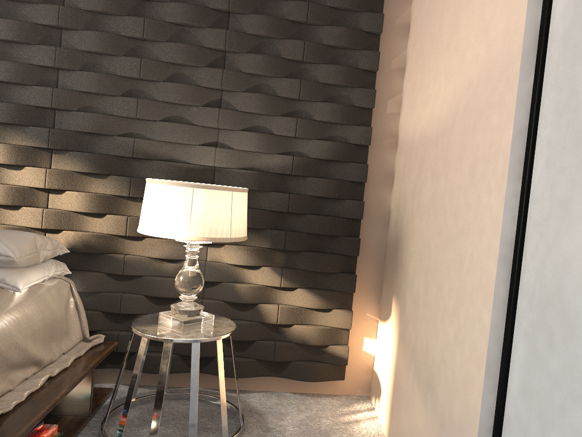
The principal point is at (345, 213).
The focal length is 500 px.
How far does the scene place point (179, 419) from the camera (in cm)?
234

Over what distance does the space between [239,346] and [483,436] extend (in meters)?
1.62

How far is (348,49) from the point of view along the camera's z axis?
2.66 metres

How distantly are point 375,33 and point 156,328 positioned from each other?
1.83 metres

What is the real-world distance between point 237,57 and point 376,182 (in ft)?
3.22

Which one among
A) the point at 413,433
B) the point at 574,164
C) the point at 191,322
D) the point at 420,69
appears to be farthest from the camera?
the point at 420,69

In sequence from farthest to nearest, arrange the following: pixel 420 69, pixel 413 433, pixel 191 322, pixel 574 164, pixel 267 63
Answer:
1. pixel 267 63
2. pixel 420 69
3. pixel 191 322
4. pixel 413 433
5. pixel 574 164

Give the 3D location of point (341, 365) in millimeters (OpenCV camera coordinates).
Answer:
(-26, 822, 2716)

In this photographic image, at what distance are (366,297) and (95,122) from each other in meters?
1.67

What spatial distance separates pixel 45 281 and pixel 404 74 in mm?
2085

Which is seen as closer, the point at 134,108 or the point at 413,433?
the point at 413,433

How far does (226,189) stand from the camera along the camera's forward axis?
2.05 metres

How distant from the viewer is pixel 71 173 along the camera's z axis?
8.20 ft

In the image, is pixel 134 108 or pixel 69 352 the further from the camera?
pixel 134 108

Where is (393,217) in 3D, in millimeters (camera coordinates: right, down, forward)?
(254, 22, 2672)

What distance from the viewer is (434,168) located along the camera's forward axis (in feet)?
6.57

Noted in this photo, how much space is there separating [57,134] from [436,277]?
1.97 metres

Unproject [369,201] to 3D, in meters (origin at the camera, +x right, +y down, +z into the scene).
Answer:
(0.13, -0.07, 2.78)

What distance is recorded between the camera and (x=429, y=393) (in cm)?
179

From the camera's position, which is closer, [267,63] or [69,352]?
[69,352]

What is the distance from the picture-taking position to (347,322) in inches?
106

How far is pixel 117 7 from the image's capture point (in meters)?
2.47

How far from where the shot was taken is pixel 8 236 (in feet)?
7.06
